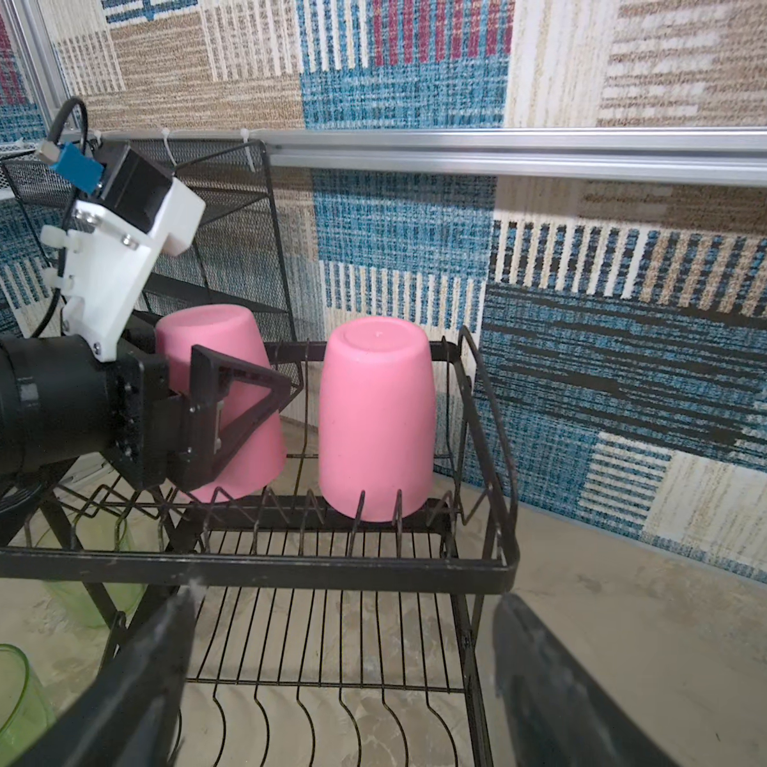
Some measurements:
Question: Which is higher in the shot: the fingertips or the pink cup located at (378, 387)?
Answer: The pink cup located at (378, 387)

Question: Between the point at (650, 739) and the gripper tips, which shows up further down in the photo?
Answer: The point at (650, 739)

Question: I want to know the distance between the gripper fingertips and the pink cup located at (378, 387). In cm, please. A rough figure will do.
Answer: Approximately 15 centimetres

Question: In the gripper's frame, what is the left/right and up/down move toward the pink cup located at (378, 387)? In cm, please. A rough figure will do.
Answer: 2 centimetres right, 2 centimetres down

